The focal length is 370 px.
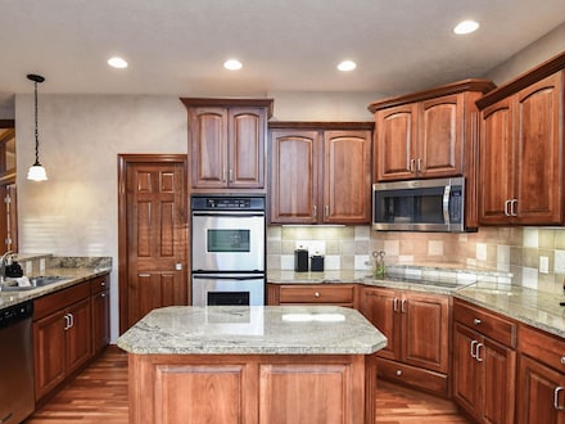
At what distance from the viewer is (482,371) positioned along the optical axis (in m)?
2.41

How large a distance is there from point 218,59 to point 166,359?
8.27ft

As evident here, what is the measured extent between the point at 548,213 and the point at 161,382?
2341mm

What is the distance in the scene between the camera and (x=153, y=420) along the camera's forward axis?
1463 mm

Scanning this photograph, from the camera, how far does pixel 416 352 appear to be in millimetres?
3007

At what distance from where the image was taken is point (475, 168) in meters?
3.02

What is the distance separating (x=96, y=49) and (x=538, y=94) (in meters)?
3.13

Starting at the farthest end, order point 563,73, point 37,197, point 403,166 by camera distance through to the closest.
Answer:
point 37,197
point 403,166
point 563,73

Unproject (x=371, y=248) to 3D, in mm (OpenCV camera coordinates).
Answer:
(936, 395, 3974)

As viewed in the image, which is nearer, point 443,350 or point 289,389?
point 289,389

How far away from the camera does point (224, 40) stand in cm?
285

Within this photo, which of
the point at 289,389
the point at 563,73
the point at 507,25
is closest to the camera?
the point at 289,389

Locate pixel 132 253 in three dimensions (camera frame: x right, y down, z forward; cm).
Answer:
(-168, 47, 413)

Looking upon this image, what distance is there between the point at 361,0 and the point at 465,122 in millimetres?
1321

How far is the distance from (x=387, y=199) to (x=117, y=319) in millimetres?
3130

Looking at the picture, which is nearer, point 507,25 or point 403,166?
point 507,25

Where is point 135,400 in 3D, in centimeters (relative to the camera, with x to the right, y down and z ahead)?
(-60, 77, 147)

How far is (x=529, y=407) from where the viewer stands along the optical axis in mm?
1994

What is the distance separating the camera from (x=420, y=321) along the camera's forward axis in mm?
2996

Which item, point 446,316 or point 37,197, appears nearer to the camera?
point 446,316

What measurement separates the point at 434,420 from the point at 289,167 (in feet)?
7.97

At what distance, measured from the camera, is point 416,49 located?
3061 mm

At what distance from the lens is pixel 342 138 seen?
146 inches
